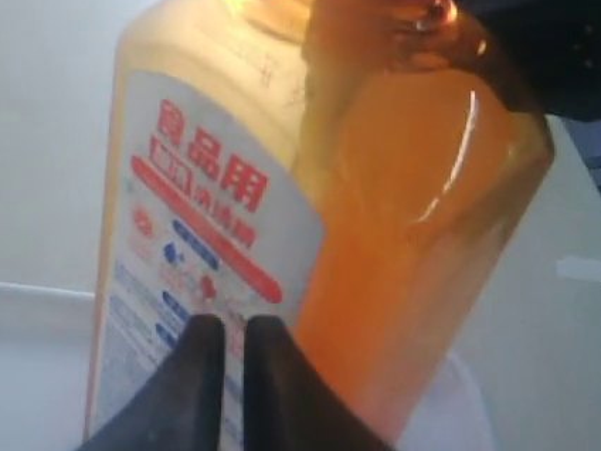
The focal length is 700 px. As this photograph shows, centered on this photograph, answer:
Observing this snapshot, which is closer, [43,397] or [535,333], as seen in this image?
[43,397]

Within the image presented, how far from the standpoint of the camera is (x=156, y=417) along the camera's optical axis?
8.9cm

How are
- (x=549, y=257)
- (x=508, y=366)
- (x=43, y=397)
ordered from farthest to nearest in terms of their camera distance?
(x=549, y=257), (x=508, y=366), (x=43, y=397)

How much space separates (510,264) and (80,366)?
0.812ft

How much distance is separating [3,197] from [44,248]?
0.153 ft

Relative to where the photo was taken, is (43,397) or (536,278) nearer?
(43,397)

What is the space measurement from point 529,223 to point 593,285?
5.5 centimetres

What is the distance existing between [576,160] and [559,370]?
205mm

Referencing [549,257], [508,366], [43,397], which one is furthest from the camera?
[549,257]

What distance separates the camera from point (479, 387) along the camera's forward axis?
34.0cm

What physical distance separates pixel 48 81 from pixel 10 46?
55mm

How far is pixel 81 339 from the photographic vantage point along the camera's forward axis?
311 mm

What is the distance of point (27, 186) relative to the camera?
38.3cm

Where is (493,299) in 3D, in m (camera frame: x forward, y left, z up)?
(0.390, -0.104, -0.040)

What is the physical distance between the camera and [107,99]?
1.513 feet

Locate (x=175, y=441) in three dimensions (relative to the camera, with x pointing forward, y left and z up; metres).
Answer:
(0.082, 0.015, -0.025)

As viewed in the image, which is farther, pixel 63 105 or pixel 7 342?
pixel 63 105

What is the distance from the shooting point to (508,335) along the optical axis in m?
0.371

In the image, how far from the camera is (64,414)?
0.931 ft

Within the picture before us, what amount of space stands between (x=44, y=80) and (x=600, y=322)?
0.374m

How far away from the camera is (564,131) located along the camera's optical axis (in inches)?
21.28

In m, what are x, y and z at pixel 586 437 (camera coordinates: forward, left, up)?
(0.332, -0.128, -0.095)

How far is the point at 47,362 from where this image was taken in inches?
11.82
